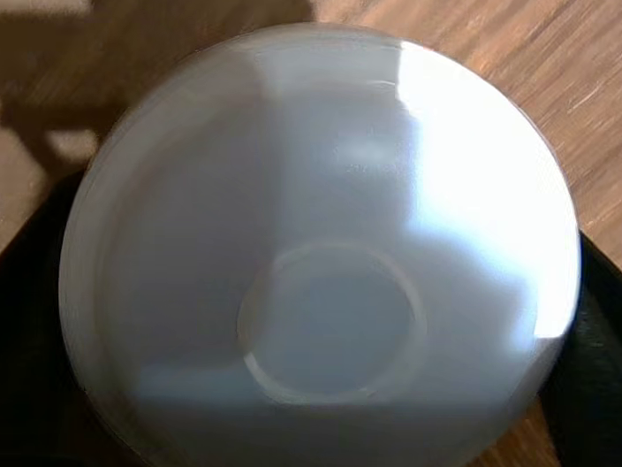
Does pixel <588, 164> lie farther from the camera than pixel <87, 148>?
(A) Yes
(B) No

(A) Yes

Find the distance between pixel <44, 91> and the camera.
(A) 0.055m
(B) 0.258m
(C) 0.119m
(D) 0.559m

(C) 0.119m

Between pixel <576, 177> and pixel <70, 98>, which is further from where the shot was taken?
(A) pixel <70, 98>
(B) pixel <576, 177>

(B) pixel <576, 177>

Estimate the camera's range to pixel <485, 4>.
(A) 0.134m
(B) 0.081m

(A) 0.134m

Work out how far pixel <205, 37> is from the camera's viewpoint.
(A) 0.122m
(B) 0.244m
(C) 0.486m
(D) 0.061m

(A) 0.122m

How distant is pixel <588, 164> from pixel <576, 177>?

0.005m

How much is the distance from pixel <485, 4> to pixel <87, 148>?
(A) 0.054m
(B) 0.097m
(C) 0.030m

(B) 0.097m

